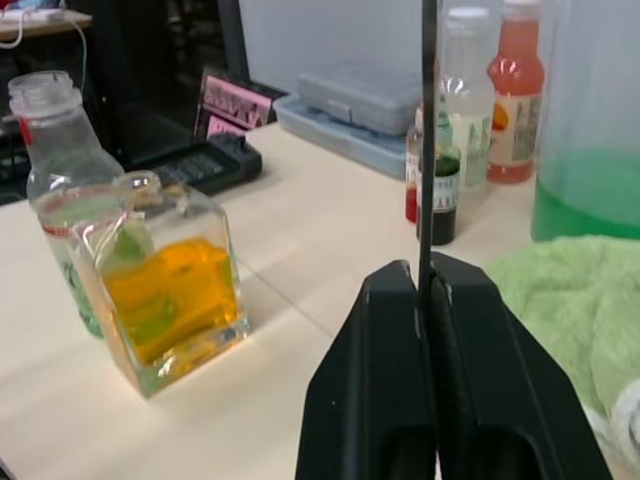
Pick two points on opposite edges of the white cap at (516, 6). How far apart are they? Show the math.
Actual size ≈ 3.8 cm
Endpoints: (503, 6), (540, 6)
Size in pixels = 540 - 503 = 37 px
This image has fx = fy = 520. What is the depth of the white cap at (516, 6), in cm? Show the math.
Distance from the camera = focal length × actual size / size in pixels = 520 × 3.8 / 37 = 53.4 cm
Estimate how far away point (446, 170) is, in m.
0.48
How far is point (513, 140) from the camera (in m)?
0.59
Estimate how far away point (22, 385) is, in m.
0.36
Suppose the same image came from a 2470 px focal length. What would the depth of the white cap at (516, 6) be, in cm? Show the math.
Distance from the camera = focal length × actual size / size in pixels = 2470 × 3.8 / 37 = 253.7 cm
